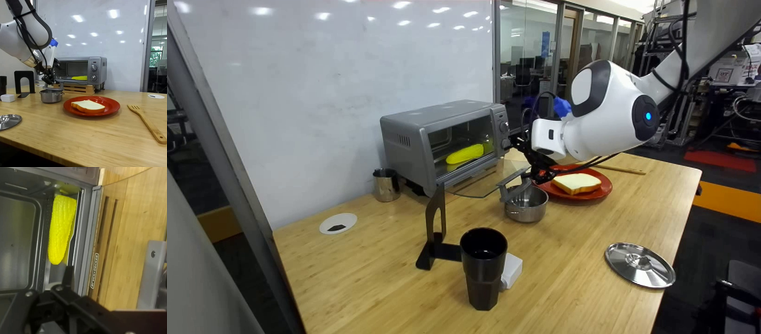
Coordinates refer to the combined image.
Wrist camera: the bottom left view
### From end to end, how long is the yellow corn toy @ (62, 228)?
roughly 0.158 m

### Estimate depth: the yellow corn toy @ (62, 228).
roughly 0.364 m

